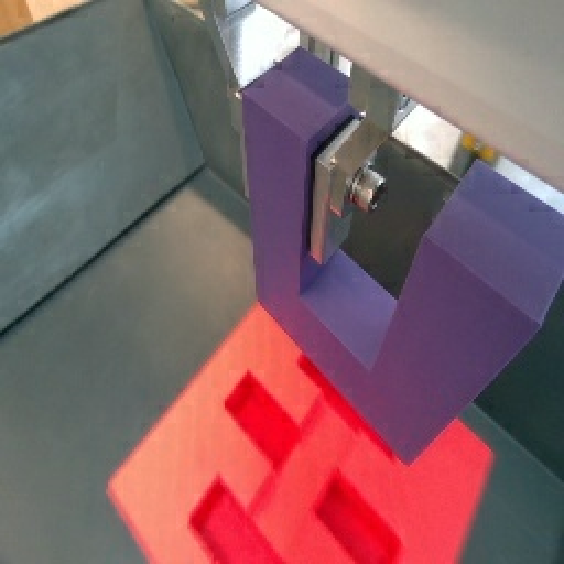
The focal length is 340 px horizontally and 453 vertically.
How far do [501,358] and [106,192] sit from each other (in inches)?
18.37

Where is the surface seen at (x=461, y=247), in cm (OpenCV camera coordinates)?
(4.9, -0.7, 9.0)

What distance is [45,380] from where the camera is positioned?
36.6cm

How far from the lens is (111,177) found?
1.487 feet

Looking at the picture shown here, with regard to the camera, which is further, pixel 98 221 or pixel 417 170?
pixel 98 221

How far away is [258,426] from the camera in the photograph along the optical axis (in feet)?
1.123

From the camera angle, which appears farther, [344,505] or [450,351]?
[344,505]

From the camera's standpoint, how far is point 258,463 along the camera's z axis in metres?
0.284

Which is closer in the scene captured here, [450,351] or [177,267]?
[450,351]

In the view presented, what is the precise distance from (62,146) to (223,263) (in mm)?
226

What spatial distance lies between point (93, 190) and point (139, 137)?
0.278ft

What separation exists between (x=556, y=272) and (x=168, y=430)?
0.925ft

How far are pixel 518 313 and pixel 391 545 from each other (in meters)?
0.251

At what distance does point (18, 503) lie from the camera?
31.2 cm

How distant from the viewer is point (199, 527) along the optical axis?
29.4cm

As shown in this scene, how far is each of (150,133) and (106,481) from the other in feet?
1.115

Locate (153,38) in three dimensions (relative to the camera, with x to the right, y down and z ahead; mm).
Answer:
(-176, -262, 489)

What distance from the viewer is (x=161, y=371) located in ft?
1.231

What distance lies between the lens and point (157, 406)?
35.8 centimetres

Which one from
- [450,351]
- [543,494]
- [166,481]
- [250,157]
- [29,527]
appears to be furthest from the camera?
[543,494]

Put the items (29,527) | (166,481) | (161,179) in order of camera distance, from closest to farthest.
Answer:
1. (166,481)
2. (29,527)
3. (161,179)

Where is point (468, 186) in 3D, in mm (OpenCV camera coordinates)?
(56, -21, 99)

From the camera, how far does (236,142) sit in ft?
1.518
